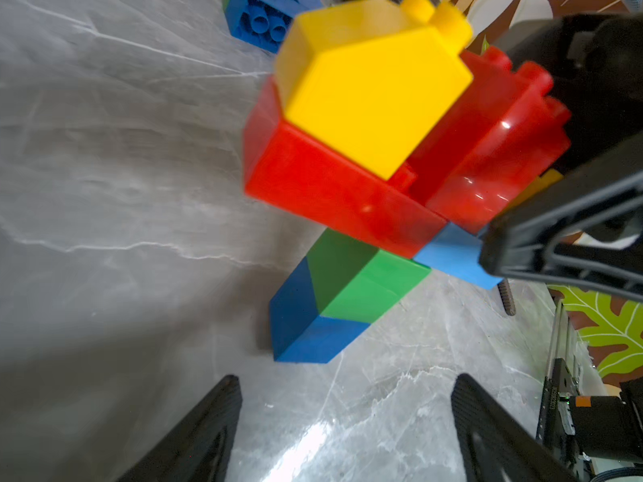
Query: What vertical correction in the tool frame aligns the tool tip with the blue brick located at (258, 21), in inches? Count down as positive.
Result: -5.2
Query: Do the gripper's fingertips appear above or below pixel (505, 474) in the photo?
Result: above
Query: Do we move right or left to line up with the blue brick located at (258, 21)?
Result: left
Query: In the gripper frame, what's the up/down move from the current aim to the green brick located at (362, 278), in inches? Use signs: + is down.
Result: -1.3
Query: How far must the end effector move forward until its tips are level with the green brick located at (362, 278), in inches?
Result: 0.6
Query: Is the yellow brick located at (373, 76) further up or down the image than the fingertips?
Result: up
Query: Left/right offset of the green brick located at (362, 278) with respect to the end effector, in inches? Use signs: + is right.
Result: 0.2
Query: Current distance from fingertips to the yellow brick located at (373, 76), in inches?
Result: 3.6
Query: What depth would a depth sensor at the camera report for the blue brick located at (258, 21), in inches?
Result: 7.8
